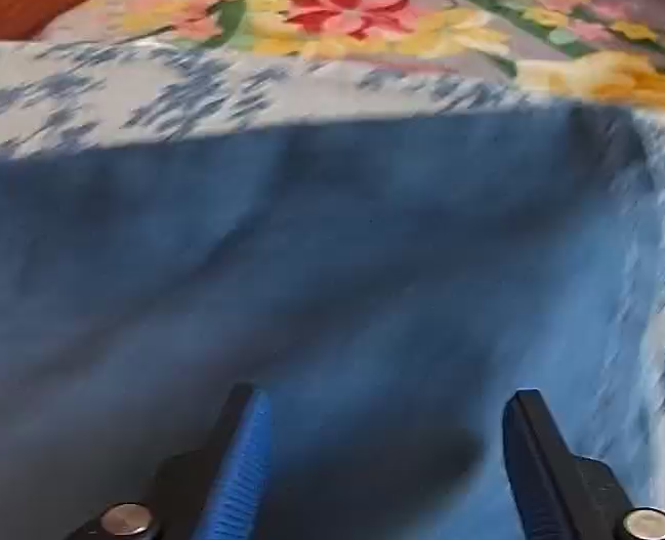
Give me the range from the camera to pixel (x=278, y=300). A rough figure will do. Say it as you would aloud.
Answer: Eighteen centimetres.
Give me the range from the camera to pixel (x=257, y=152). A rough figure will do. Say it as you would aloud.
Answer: Twenty centimetres.
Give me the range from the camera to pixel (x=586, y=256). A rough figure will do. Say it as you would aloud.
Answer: Sixteen centimetres.
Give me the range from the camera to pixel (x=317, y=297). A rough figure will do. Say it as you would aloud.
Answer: Eighteen centimetres.
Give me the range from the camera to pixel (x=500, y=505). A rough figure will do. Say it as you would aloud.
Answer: Thirteen centimetres.
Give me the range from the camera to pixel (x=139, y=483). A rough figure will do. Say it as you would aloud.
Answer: Fifteen centimetres.
